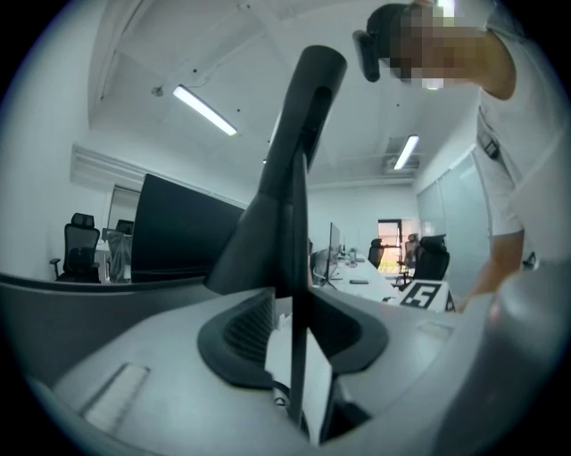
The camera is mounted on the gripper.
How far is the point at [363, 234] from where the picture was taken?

approximately 3.77 m

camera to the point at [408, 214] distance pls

approximately 3.31 m

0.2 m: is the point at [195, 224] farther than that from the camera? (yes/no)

yes

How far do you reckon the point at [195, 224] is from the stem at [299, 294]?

approximately 0.39 m

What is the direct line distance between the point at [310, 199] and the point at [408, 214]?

approximately 3.20 m

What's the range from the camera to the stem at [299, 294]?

approximately 0.09 m

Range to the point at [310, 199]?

approximately 4.48 m

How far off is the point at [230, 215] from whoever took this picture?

approximately 0.49 m

